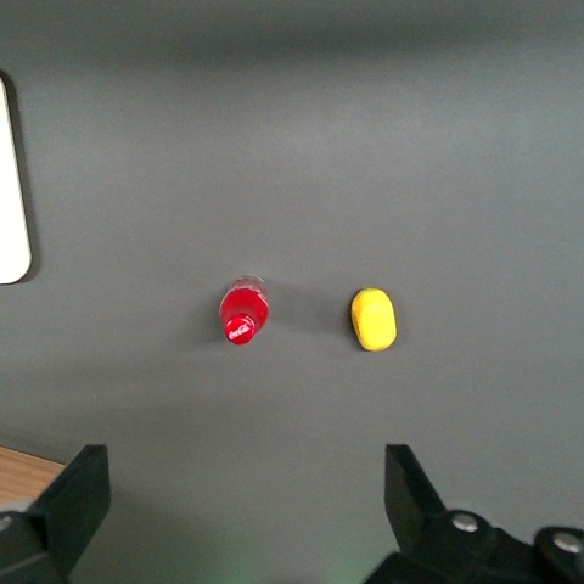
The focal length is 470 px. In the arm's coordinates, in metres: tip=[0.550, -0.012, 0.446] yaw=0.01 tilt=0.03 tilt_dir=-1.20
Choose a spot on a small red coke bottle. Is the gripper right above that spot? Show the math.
Small red coke bottle: pixel (245, 303)
Spot straight below the gripper: (260, 278)
Gap right in the image ≈ -0.015 m
Gap up in the image ≈ -0.009 m
Image right, in the arm's axes = (cos(yaw), sin(yaw)) = (cos(0.01), sin(0.01)) = (1.000, 0.010)
Image up, in the arm's axes = (-sin(yaw), cos(yaw)) = (-0.010, 1.000)
Move = gap right * image right + gap up * image up = -0.015 * (1.000, 0.010) + (-0.009) * (-0.010, 1.000) = (-0.015, -0.009) m
New position = tip + move = (0.550, -0.012) + (-0.015, -0.009) = (0.535, -0.021) m
Distance to move = sqrt((-0.015)^2 + (-0.009)^2) = 0.017 m
Lined up (within 0.02 m)? 0.017 < 0.02, so yes
